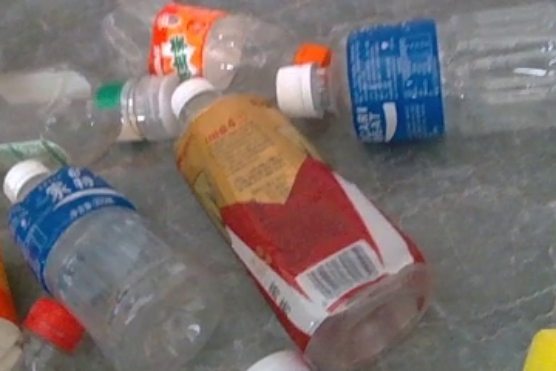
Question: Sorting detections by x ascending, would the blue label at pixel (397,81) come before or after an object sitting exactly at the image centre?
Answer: after

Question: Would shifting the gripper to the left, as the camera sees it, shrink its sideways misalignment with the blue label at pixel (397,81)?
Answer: no

